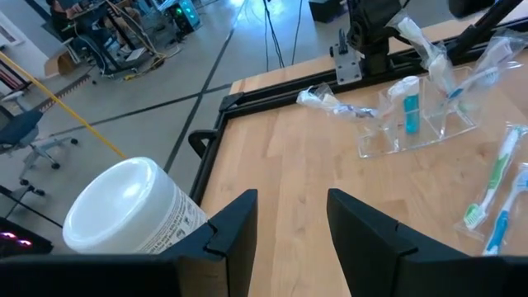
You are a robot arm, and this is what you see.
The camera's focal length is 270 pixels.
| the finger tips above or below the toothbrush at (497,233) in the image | above |
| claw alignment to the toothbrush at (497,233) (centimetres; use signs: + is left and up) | (-25, -13) |
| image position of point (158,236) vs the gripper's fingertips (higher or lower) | lower |
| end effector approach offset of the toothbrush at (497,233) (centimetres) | 15 |
